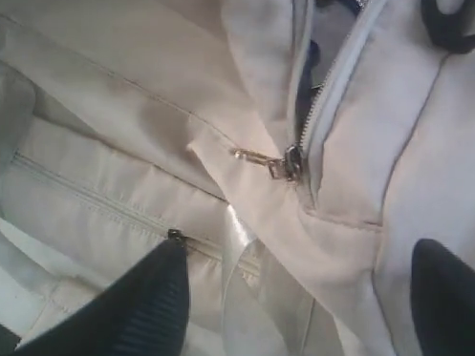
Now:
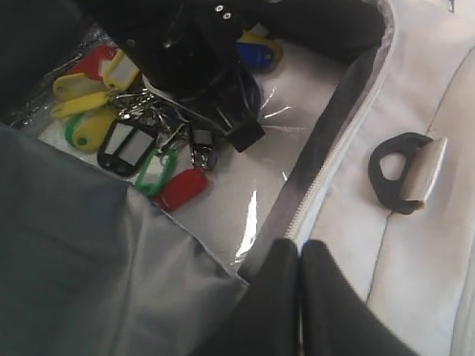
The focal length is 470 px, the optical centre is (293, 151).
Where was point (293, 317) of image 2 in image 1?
on the gripper
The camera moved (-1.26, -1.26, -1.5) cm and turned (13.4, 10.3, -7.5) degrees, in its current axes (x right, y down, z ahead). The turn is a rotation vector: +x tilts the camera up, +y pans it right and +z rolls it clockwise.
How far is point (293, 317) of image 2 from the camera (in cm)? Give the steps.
Match in image 1: it moves with the camera, so can't triangulate
Estimated depth ≈ 8.7 cm
